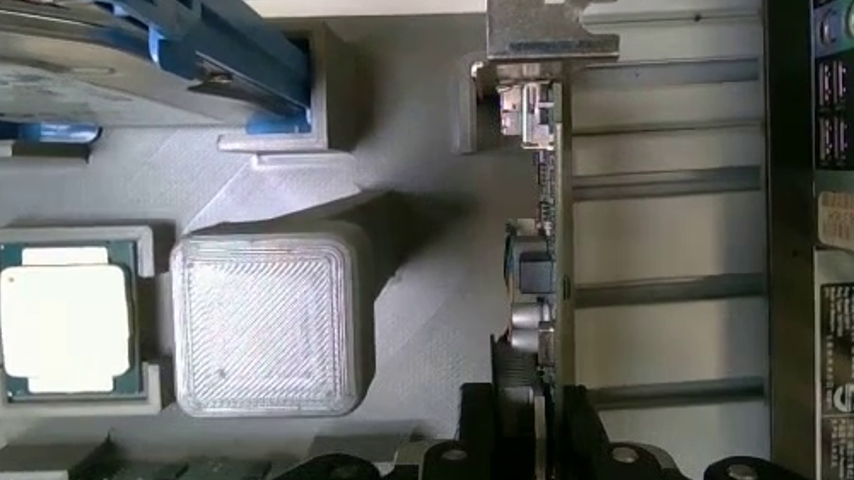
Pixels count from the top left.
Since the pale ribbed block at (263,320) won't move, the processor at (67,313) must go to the right in the image to meet it.
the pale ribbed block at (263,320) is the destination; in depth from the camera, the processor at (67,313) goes closer
